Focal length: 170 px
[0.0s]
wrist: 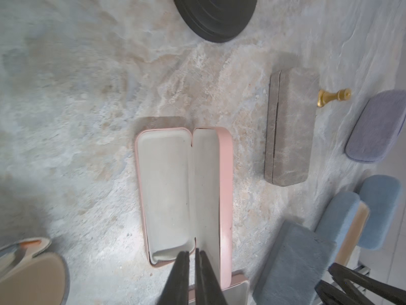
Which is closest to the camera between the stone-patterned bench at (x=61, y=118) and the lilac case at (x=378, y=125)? stone-patterned bench
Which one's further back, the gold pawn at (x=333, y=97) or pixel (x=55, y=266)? gold pawn at (x=333, y=97)
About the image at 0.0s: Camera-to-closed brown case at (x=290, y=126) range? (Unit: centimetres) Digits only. 25.3
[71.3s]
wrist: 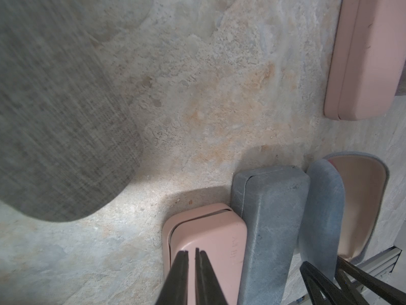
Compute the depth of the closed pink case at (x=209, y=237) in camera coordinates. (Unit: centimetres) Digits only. 12.6
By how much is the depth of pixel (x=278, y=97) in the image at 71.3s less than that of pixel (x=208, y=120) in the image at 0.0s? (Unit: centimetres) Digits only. 6.5
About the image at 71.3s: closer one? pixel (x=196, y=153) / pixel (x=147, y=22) pixel (x=147, y=22)
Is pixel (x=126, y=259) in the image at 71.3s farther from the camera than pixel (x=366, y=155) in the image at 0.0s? no
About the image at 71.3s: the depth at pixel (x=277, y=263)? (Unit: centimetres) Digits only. 17.0
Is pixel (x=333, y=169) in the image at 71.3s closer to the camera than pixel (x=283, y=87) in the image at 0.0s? yes
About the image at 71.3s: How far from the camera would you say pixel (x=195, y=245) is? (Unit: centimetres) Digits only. 12.2
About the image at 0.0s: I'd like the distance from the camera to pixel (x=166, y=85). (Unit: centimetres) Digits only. 19.6
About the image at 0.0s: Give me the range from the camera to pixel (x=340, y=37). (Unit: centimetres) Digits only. 32.6
